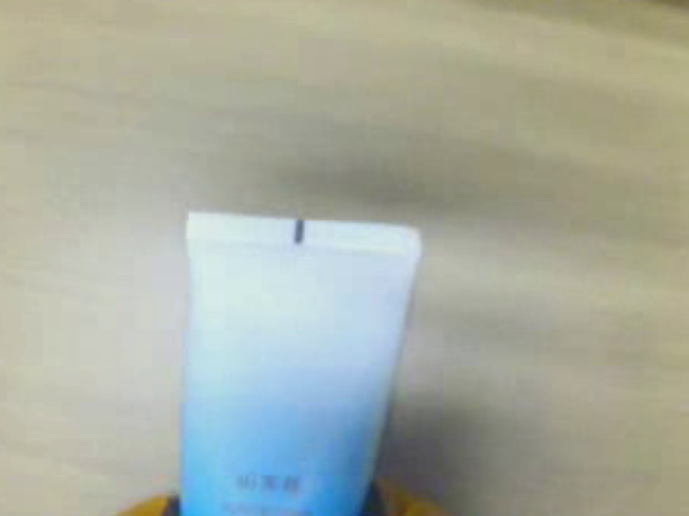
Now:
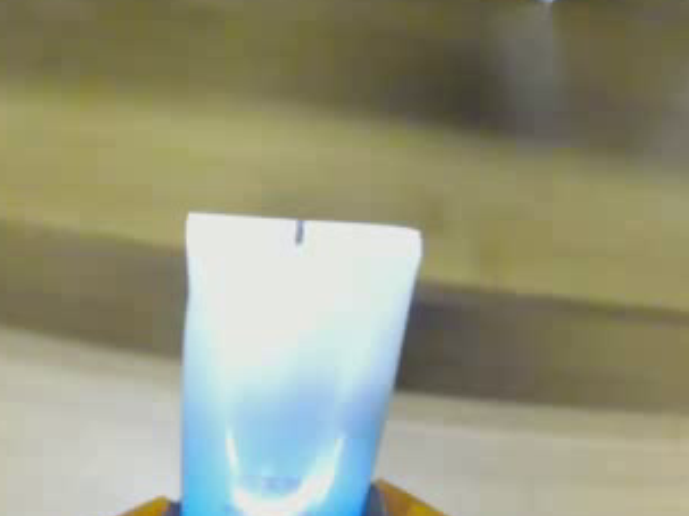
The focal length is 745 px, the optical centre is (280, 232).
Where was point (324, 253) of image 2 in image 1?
moved
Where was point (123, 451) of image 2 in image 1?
[115, 85]
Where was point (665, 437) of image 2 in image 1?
out of view
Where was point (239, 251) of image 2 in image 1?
moved
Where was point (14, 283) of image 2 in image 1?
out of view
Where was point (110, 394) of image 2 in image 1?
[96, 6]
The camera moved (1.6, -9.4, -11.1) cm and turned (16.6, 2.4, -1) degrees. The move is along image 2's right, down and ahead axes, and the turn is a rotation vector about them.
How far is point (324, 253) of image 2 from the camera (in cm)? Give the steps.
Same point in image 1: it moved, so can't triangulate
Estimated depth ≈ 11.6 cm
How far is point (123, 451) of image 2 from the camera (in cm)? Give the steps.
Same point in image 1: (115, 85)
Lens distortion: too large to triangulate
Estimated depth ≈ 29.3 cm
